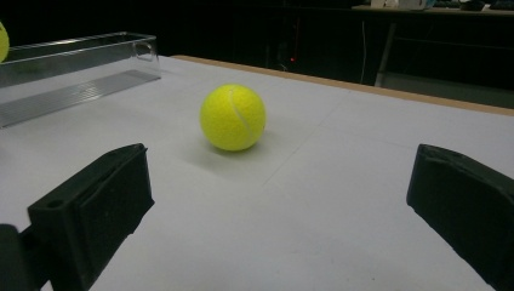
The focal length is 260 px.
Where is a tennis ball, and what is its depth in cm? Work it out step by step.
Location: (233, 112)
Edges: (232, 84), (232, 150)
Size in the image = 150 − 84 = 66 px
Physical size ≈ 6.2 cm
Depth = focal length × physical size ÷ size in the image = 260 × 6.2 ÷ 66 = 24.4 cm
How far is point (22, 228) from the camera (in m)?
0.19
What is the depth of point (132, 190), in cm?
7.5
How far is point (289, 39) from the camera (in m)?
1.97
